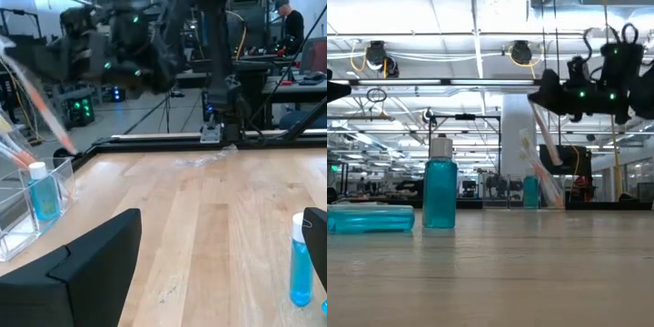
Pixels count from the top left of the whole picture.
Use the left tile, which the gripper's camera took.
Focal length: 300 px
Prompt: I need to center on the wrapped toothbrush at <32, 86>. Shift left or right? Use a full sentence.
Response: From the hand's current position, the wrapped toothbrush at <32, 86> is to the left.

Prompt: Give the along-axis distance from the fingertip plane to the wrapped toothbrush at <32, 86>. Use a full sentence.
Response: The axial distance from the jaws to the wrapped toothbrush at <32, 86> is 0.320 m.

